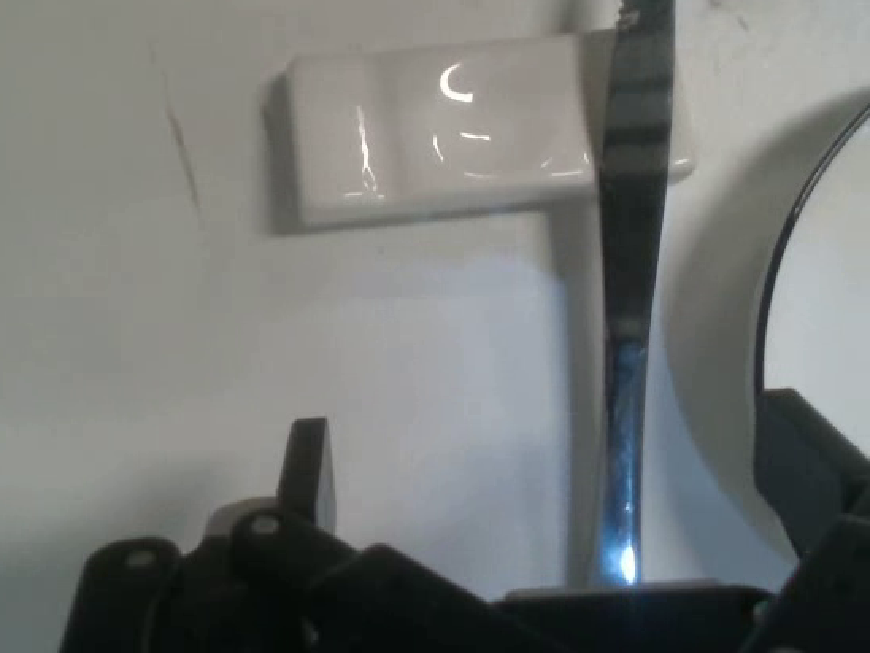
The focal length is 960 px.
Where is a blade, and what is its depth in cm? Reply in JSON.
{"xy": [639, 119], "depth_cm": 24.7}
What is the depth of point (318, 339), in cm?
26.2
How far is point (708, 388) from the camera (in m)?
0.267
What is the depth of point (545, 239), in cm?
26.7
